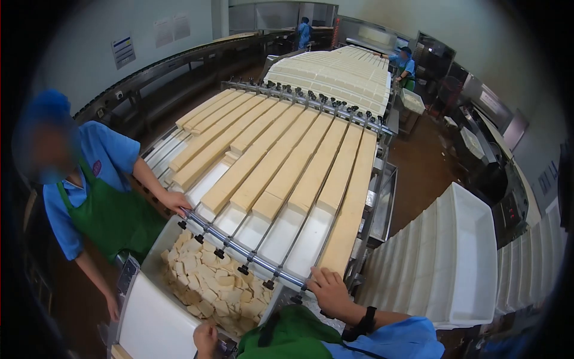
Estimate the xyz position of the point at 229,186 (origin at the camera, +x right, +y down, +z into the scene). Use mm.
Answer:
(-236, 3, 655)

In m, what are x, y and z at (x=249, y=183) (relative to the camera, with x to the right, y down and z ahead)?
(-0.161, -0.010, 0.670)

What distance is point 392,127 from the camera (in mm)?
1282

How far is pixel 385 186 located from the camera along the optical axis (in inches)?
87.20

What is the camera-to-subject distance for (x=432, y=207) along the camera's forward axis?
78.4 centimetres

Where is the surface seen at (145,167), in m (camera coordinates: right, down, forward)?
(-0.601, -0.075, 0.567)

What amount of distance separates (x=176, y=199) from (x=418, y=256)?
3.703ft

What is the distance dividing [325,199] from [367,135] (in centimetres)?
49.0

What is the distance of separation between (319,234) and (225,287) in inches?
18.65

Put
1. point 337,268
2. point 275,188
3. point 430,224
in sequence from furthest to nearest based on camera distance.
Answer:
point 430,224 > point 275,188 > point 337,268

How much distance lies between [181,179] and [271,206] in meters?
0.406

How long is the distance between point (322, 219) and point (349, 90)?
1.211m

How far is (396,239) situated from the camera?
1102mm

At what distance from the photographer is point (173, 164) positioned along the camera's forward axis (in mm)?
704

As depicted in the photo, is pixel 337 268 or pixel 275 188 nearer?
pixel 337 268

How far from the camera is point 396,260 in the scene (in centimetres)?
96.2

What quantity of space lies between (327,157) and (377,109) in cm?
89.9

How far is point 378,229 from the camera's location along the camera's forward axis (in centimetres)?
183.5

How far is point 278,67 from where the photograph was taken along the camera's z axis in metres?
1.507

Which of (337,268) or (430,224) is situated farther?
(430,224)

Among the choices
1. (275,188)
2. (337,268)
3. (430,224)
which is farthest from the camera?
(430,224)

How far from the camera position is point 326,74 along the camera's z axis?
1.399 meters
